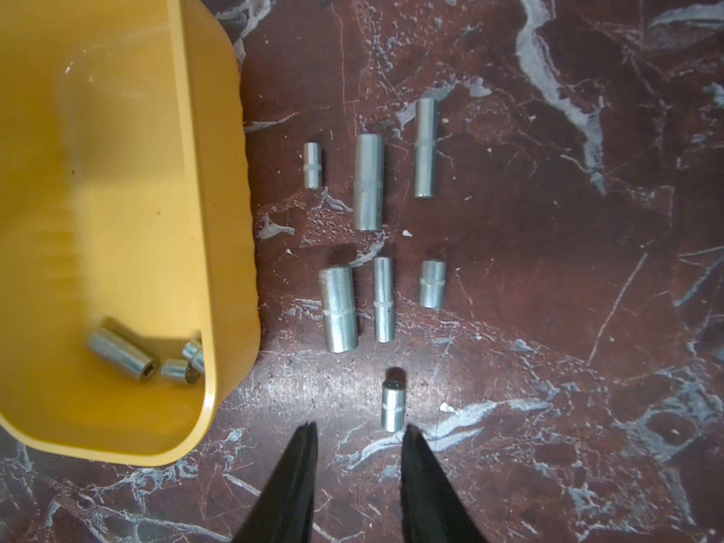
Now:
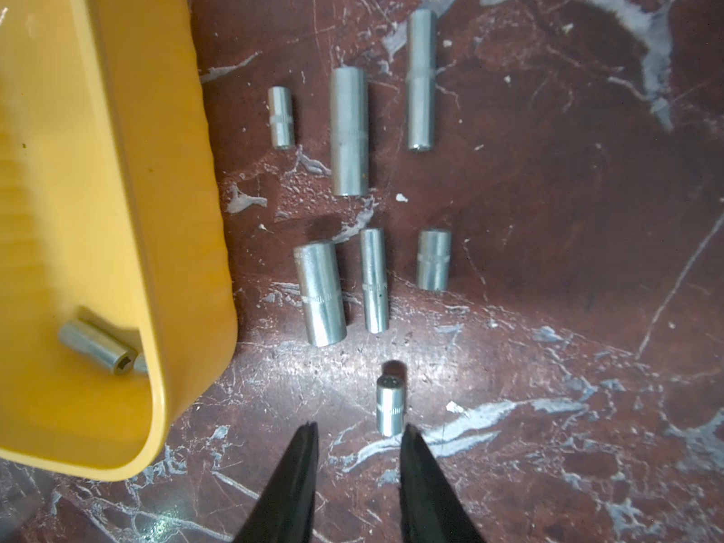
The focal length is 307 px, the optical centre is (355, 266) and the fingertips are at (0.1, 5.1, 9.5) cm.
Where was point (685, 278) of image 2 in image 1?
[619, 303]
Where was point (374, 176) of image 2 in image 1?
[386, 215]
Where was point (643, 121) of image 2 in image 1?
[586, 187]
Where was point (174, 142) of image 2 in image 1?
[229, 182]
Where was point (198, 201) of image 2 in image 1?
[240, 228]
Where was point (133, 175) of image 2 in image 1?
[206, 209]
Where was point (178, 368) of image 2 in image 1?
[225, 366]
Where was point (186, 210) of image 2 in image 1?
[234, 236]
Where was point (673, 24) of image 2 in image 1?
[603, 122]
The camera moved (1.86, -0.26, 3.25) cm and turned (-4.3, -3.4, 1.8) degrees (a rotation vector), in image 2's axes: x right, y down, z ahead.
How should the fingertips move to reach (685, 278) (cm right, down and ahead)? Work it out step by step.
In image 1: (619, 303)
Lens distortion: small
Corrected for the turn = (619, 303) rotated by (4.3, 3.4, -1.8) degrees = (652, 272)
Disparity in x = 652 − 685 = -33 px
Pixels from centre = 652 − 355 = 297 px
Depth = (focal length × move right − pixels from centre × move ahead) ÷ disparity = (307 × 1.86 − 297 × 3.25) ÷ (-33) = (571.02 − 965.25) ÷ (-33) = -394.23 ÷ (-33) = 11.9 cm
Right of the camera = (x − centre x) × depth ÷ focal length = (685 − 355) × 11.9 ÷ 307 = 12.8 cm
Down from the camera = (y − centre y) × depth ÷ focal length = (278 − 266) × 11.9 ÷ 307 = 0.5 cm
From the fingertips = (right, down, depth) − fingertips = (12.8, 0.5, 11.9) − (0.1, 5.1, 9.5) = (12.7, -4.6, 2.4) cm
Between the fingers? no
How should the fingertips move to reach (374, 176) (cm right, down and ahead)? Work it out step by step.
In image 1: (386, 215)
Lens distortion: small
Corrected for the turn = (386, 215) rotated by (4.3, 3.4, -1.8) degrees = (403, 189)
Disparity in x = 403 − 374 = 29 px
Pixels from centre = 403 − 355 = 48 px
Depth = (focal length × move right − pixels from centre × move ahead) ÷ disparity = (307 × 1.86 − 48 × 3.25) ÷ 29 = (571.02 − 156) ÷ 29 = 415.02 ÷ 29 = 14.3 cm
Right of the camera ≈ 0.9 cm
Down from the camera ≈ -3.9 cm
From the fingertips = (right, down, depth) − fingertips = (0.9, -3.9, 14.3) − (0.1, 5.1, 9.5) = (0.8, -9.0, 4.8) cm
Between the fingers? no
